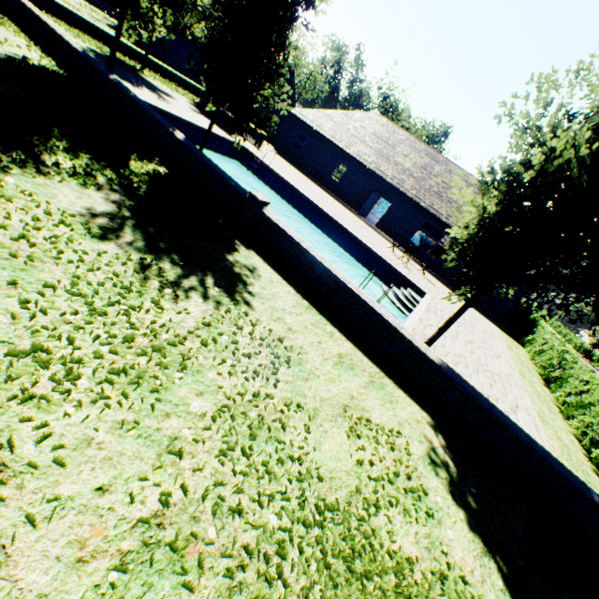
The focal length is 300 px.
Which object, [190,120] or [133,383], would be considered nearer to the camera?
[133,383]

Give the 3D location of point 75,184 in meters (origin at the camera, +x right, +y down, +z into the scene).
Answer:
(-3.91, -2.00, 5.23)

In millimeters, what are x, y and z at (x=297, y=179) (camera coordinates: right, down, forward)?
(-168, -8646, 21531)

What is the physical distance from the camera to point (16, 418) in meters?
2.32

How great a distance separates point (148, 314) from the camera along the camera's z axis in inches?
153

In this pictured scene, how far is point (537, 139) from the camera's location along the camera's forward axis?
5.51 m

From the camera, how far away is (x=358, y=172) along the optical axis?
25.9m

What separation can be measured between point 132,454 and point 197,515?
0.76 metres

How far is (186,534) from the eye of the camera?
2.36 metres

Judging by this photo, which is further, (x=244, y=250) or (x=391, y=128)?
(x=391, y=128)

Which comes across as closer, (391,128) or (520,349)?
(520,349)

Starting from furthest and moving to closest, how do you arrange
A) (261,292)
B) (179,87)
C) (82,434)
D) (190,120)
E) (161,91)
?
(179,87) → (161,91) → (190,120) → (261,292) → (82,434)

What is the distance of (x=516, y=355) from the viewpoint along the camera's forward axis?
16531 mm

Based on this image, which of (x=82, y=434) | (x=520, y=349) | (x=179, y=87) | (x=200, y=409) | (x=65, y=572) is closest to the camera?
(x=65, y=572)

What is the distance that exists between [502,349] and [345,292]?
1305 centimetres

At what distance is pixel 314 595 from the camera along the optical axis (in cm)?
250

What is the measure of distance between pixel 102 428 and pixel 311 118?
101 feet

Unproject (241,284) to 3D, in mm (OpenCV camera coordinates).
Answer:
(-1126, -279, 5766)

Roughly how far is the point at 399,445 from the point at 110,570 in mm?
3936

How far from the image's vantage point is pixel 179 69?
3328cm

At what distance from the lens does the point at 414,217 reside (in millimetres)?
24359

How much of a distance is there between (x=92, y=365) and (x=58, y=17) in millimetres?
24415

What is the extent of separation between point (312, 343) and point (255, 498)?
301 centimetres
